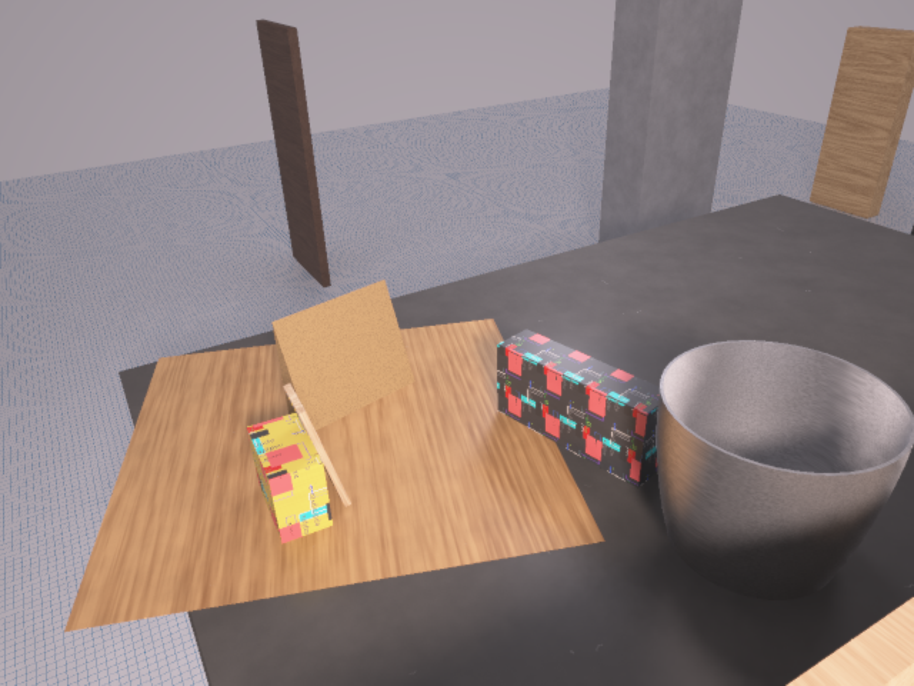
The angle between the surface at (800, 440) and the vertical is 10 degrees.
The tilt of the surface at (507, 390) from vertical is 0 degrees.
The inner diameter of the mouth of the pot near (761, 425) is 0.169 metres.
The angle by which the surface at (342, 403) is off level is 70 degrees.
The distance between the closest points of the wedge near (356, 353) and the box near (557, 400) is 0.111 metres.
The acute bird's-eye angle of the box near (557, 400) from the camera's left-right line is 46 degrees.
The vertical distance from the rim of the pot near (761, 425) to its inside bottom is 0.136 metres.
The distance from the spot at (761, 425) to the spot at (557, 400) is 0.183 metres.
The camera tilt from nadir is 60 degrees.
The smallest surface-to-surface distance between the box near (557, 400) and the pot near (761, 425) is 0.015 metres.
